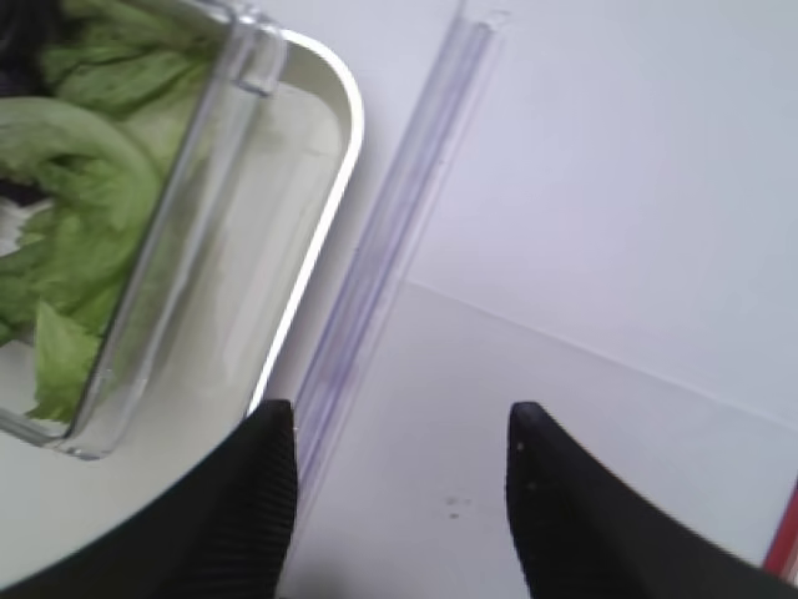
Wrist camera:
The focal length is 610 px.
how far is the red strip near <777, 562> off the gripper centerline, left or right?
12.7 cm right
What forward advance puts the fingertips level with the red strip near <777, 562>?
5.8 cm
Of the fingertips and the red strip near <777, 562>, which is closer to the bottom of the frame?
the red strip near <777, 562>
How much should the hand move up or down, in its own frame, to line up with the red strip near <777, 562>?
9.0 cm down
